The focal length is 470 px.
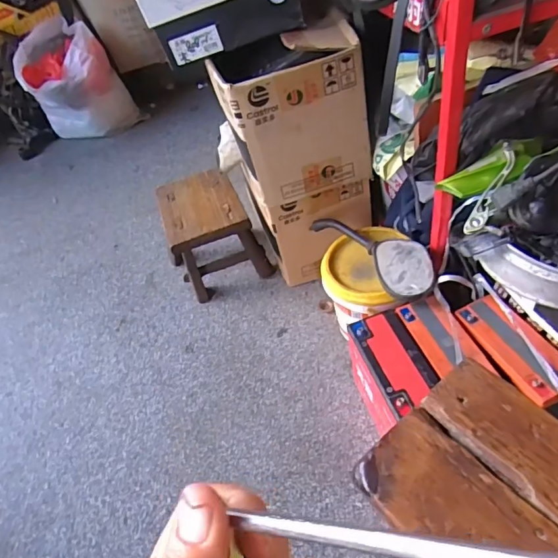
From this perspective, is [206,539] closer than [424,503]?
Yes

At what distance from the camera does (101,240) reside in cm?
129.2

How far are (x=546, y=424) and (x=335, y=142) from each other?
1.829 ft

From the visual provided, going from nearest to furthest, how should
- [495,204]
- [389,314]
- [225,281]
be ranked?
1. [495,204]
2. [389,314]
3. [225,281]

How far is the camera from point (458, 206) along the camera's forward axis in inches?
27.94

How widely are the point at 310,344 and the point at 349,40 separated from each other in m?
0.536

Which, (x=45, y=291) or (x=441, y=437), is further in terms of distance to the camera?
(x=45, y=291)

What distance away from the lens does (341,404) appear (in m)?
0.833

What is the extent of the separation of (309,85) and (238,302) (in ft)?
1.643

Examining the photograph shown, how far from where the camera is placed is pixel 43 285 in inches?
46.57

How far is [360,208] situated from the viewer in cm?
93.2

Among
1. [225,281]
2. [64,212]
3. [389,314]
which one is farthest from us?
[64,212]

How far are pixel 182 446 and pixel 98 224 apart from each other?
76.3 cm

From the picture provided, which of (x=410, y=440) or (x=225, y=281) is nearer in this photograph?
(x=410, y=440)

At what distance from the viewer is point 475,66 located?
0.714m

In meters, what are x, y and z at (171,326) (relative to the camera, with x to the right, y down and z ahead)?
(-0.233, 0.102, 1.029)

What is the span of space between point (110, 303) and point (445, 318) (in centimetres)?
76.4

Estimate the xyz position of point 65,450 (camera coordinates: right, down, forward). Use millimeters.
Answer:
(-389, 312, 863)

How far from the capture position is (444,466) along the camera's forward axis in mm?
350

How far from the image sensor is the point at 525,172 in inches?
23.23

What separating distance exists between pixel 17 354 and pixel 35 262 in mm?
303

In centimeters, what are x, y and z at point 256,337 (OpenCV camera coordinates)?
(-4.5, 12.1, 97.0)

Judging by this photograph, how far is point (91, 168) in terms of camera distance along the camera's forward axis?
1565mm
